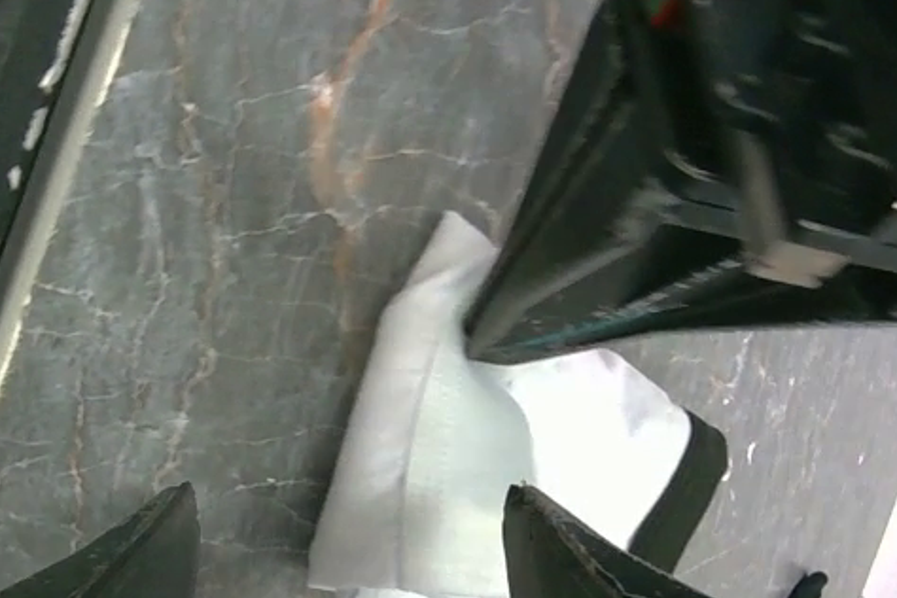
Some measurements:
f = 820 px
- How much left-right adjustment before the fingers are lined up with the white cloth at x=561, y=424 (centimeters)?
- Just about 5.7 cm right.
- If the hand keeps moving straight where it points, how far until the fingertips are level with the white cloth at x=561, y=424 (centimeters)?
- Approx. 5.8 cm.
